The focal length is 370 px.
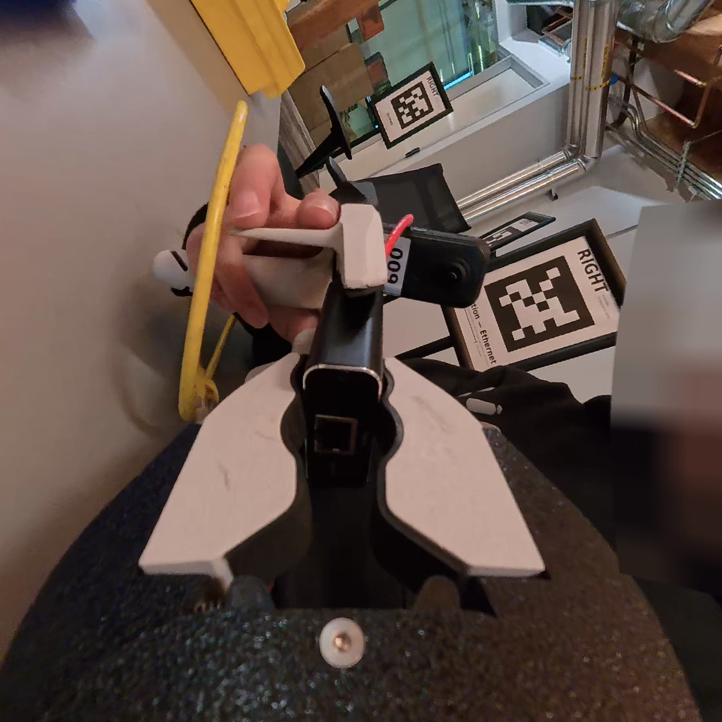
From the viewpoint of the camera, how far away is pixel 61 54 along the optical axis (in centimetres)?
24.9

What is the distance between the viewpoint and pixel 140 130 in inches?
11.83

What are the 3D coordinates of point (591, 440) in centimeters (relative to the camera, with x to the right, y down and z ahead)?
(25.7, 9.2, 41.6)

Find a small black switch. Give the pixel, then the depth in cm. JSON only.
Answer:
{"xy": [342, 432], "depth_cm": 11.0}

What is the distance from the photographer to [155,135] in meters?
0.319

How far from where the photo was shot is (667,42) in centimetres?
267.4

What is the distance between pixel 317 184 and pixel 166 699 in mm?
4497

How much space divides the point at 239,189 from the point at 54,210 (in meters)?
0.119

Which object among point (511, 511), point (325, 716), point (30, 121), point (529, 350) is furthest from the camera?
point (529, 350)

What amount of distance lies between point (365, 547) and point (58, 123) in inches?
14.24

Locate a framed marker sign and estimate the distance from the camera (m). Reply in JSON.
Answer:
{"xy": [537, 309], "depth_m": 0.735}

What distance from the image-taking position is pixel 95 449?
0.557 ft

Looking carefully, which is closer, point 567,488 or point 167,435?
point 167,435

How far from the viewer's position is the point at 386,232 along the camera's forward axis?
0.246 meters

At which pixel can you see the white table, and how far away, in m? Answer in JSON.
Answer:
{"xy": [26, 247], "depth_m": 0.177}

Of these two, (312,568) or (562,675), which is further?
(312,568)

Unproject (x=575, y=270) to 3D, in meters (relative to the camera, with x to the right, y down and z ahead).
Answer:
(0.403, -0.165, 0.728)

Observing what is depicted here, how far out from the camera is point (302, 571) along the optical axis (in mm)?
285

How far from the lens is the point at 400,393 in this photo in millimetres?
105

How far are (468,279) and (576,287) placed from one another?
584 mm

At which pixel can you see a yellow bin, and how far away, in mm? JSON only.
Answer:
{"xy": [238, 15], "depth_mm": 546}
